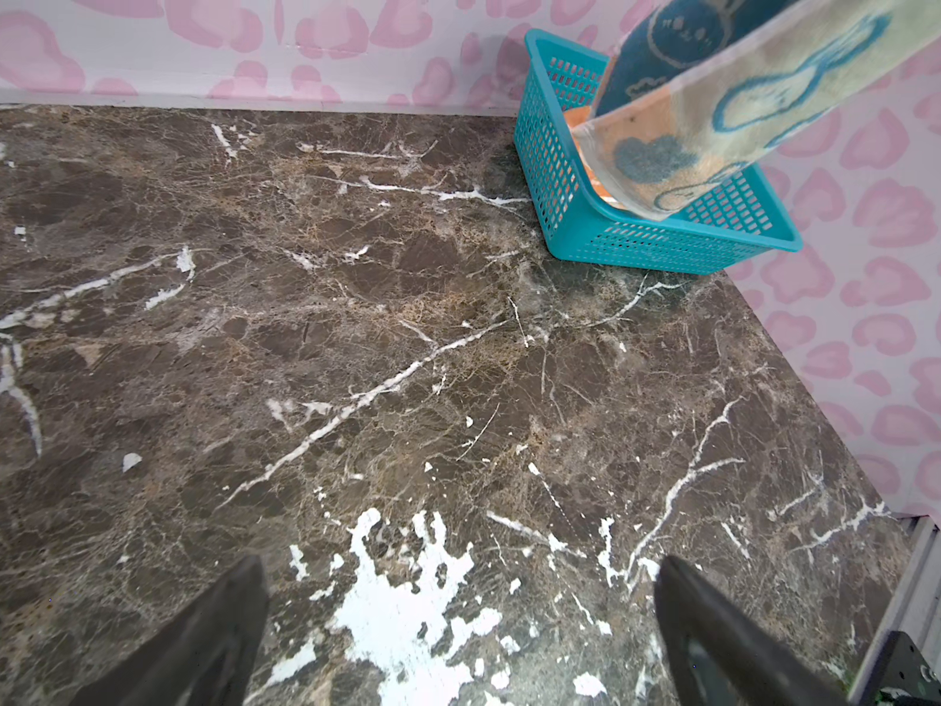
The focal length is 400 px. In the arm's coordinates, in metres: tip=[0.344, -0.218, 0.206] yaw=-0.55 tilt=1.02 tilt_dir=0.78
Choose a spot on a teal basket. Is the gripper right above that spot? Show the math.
Teal basket: pixel (591, 229)
Where the gripper would land: (340, 588)
Offset right in the image ≈ 0.196 m
Offset up in the image ≈ 0.290 m
Image right, in the arm's axes = (cos(yaw), sin(yaw)) = (cos(-0.55), sin(-0.55)) = (0.853, -0.523)
Image up, in the arm's axes = (-sin(yaw), cos(yaw)) = (0.523, 0.853)
Move = offset right × image right + offset up × image up = 0.196 × (0.853, -0.523) + 0.290 × (0.523, 0.853) = (0.319, 0.145) m
Goal = tip + move = (0.344, -0.218) + (0.319, 0.145) = (0.663, -0.073) m
Length of the move = √(0.319² + 0.145²) = 0.350 m
Lined up (within 0.02 m)? 0.350 ≥ 0.02, so no
